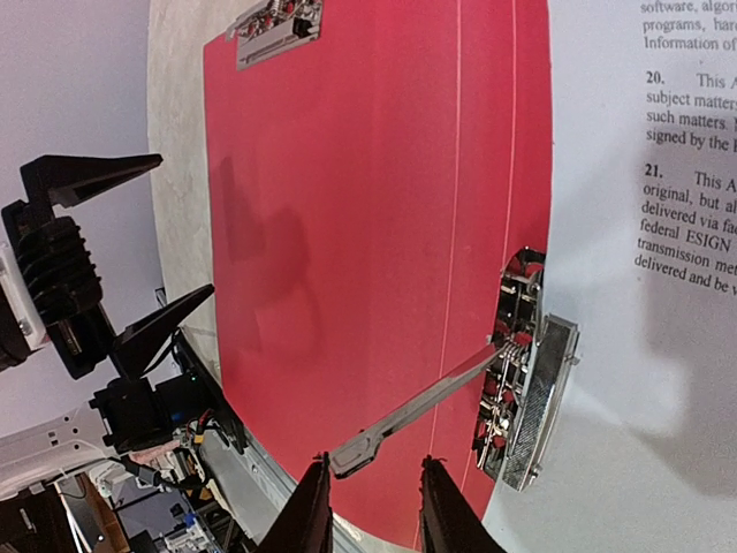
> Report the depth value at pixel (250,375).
Estimated at 32.1 centimetres.
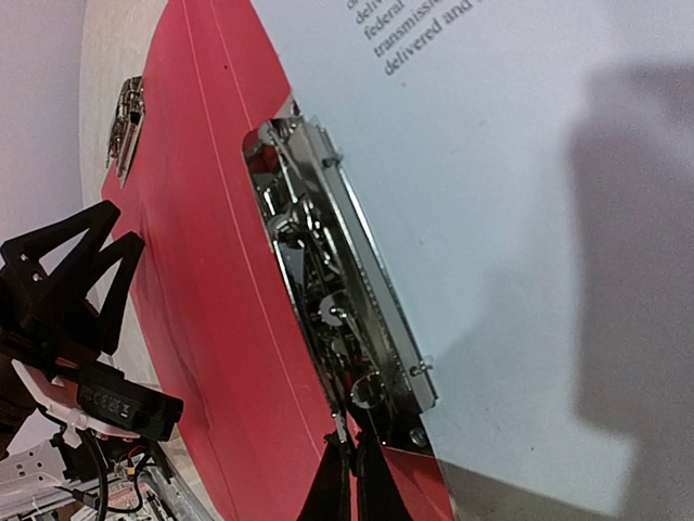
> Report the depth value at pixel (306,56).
Estimated at 8.1 centimetres.
